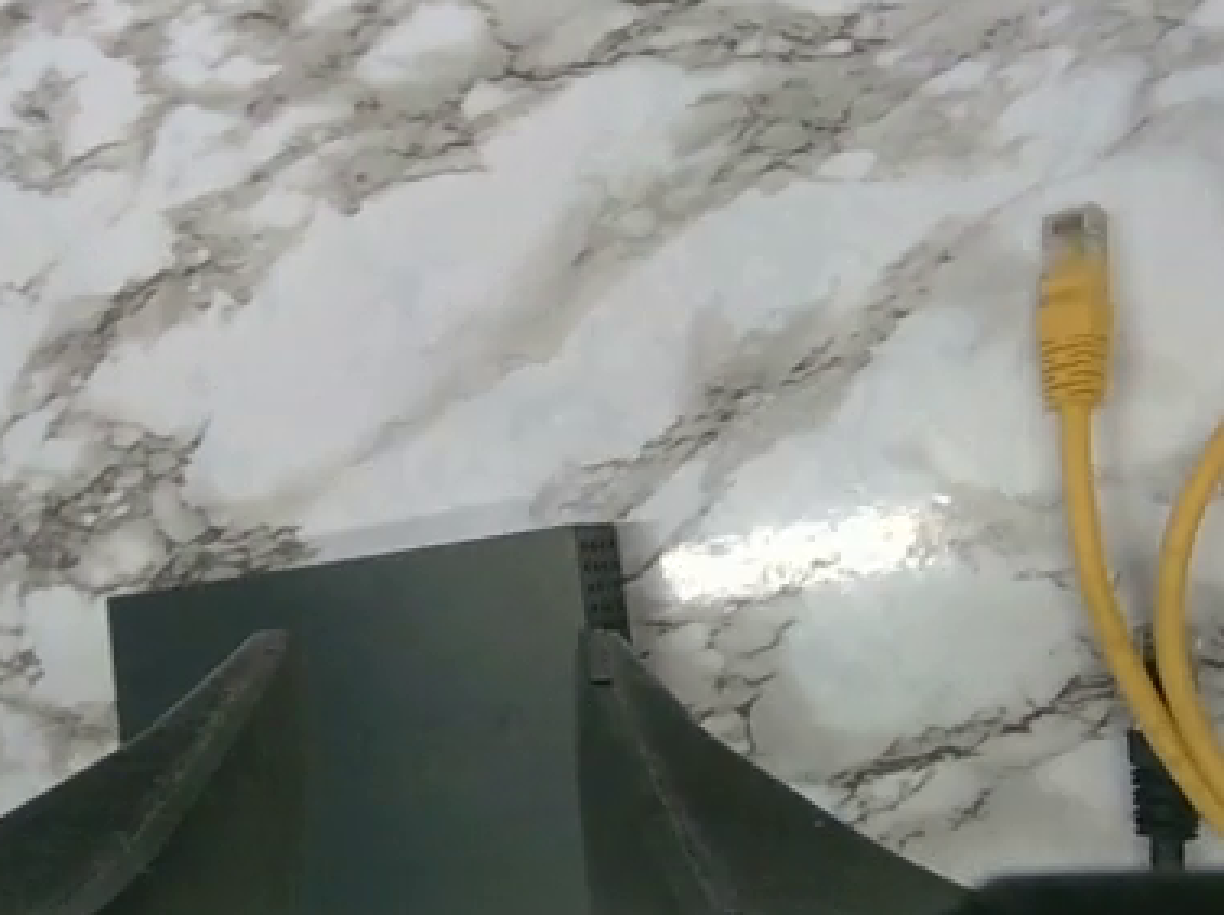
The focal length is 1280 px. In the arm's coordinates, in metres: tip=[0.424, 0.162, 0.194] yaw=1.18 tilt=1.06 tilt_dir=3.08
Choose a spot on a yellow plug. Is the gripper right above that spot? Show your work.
Yellow plug: pixel (1073, 235)
Going straight down, the gripper lands at: (842, 644)
Error right in the picture ≈ 0.056 m
Error up in the picture ≈ 0.086 m
Picture right, in the arm's axes = (cos(yaw), sin(yaw)) = (cos(1.18), sin(1.18)) = (0.381, 0.925)
Picture up, in the arm's axes = (-sin(yaw), cos(yaw)) = (-0.925, 0.381)
Move = error right * picture right + error up * picture up = 0.056 * (0.381, 0.925) + 0.086 * (-0.925, 0.381) = (-0.058, 0.085) m
New position = tip + move = (0.424, 0.162) + (-0.058, 0.085) = (0.366, 0.247) m
Distance to move = sqrt((-0.058)^2 + 0.085^2) = 0.103 m
Lined up (within 0.02 m)? 0.103 >= 0.02, so no
